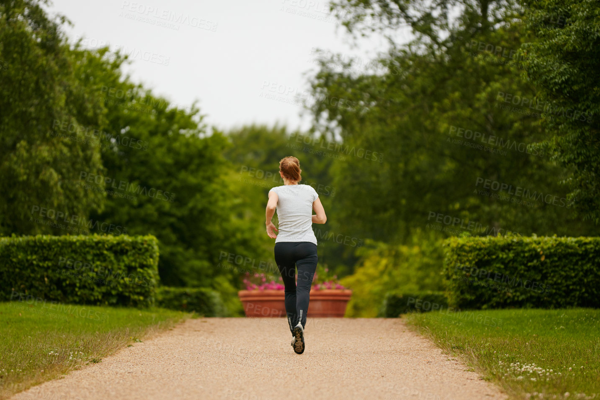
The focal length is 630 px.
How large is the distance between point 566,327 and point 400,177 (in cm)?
1283

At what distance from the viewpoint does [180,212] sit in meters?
26.6

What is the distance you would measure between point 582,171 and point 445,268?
4.01 meters

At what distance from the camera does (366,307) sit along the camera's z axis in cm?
4081

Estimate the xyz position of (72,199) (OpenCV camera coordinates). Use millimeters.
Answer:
(-5738, -16, 15896)

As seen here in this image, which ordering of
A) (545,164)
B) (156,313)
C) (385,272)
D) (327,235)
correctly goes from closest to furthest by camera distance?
(156,313) → (545,164) → (327,235) → (385,272)

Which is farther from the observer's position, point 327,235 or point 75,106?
point 327,235

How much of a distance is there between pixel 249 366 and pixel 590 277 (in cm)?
835

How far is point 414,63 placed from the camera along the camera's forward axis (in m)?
20.7

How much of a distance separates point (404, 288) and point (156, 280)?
2256cm

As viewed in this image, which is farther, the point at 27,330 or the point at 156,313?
the point at 156,313

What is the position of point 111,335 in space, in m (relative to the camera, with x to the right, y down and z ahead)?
(-2.56, 1.84, 8.59)

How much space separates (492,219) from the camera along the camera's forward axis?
20.2 m

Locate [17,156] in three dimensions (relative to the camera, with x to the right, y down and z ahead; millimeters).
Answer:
(-6728, -1037, 14961)

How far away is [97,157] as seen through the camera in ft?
55.9

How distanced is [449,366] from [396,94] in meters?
15.7

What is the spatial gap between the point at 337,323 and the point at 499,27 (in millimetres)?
10490

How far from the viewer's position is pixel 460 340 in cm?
794

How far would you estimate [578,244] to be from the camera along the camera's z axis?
1227 cm

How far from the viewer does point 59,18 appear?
53.9 ft

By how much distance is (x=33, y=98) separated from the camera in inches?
607

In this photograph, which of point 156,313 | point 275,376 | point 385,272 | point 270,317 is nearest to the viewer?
point 275,376

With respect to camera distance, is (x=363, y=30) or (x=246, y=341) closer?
(x=246, y=341)
